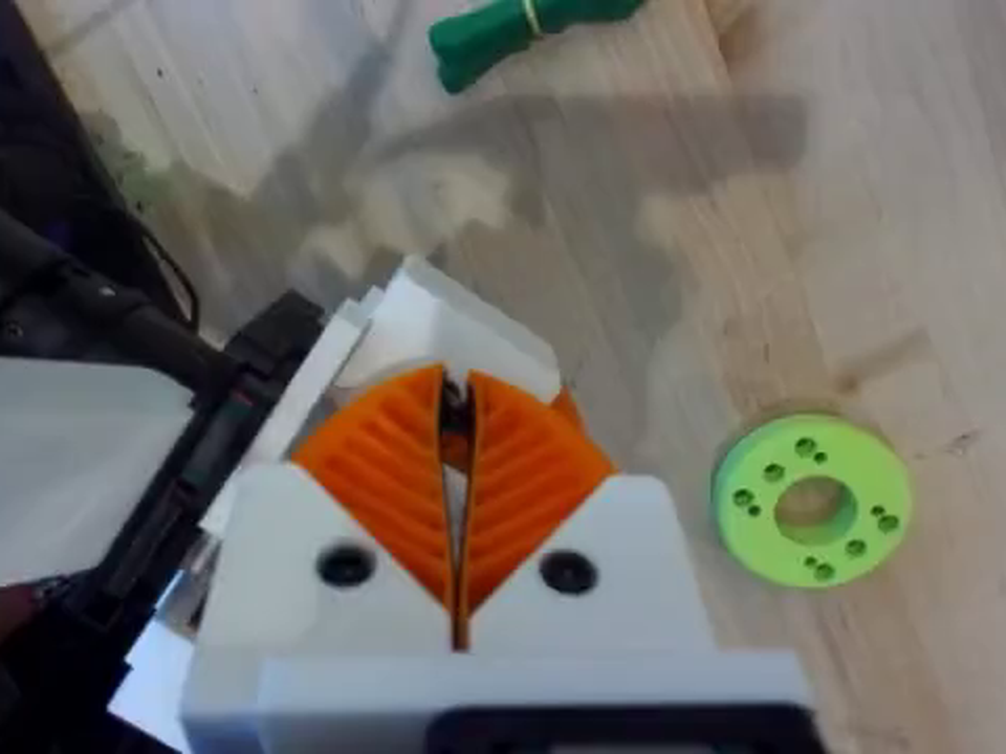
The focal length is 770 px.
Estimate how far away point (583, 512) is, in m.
0.129
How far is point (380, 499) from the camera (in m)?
0.138
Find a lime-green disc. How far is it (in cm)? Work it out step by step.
Position in the image: (810, 449)
Edge pixels: (713, 501), (910, 501)
Size in pixels = 910 - 713 = 197 px
True size ≈ 9.1 cm
Distance = focal length * true size / size in pixels = 770 * 9.1 / 197 = 35.6 cm
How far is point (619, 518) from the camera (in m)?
0.127
